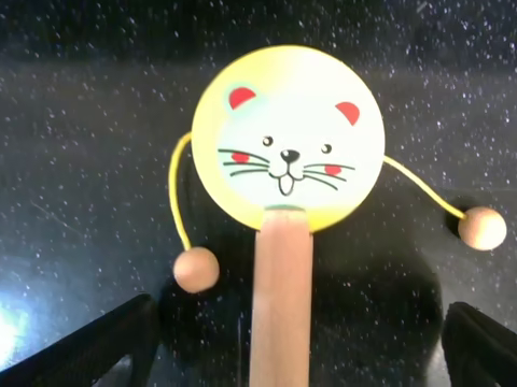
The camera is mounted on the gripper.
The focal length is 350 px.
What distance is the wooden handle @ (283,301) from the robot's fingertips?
1.5 cm
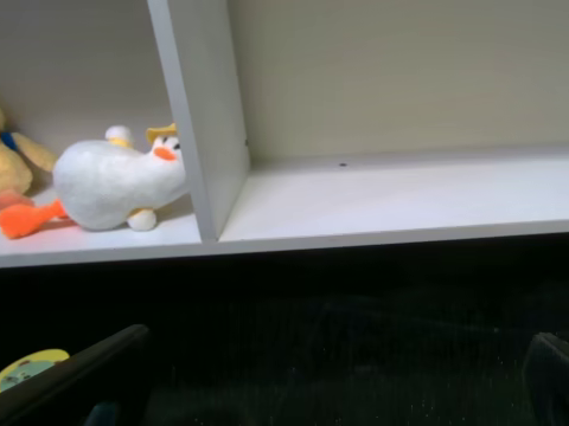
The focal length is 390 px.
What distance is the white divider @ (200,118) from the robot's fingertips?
24.5 cm
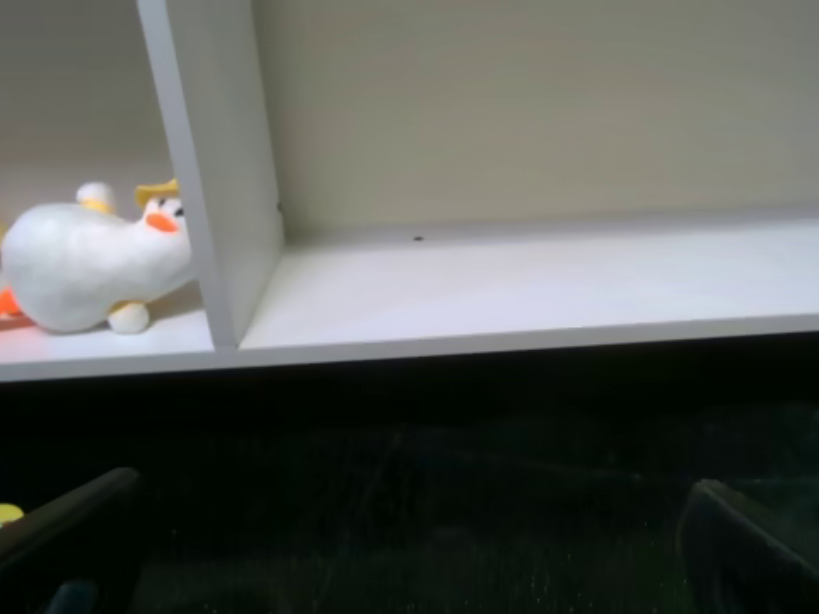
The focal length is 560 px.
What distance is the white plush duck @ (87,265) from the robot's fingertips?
29.0 cm
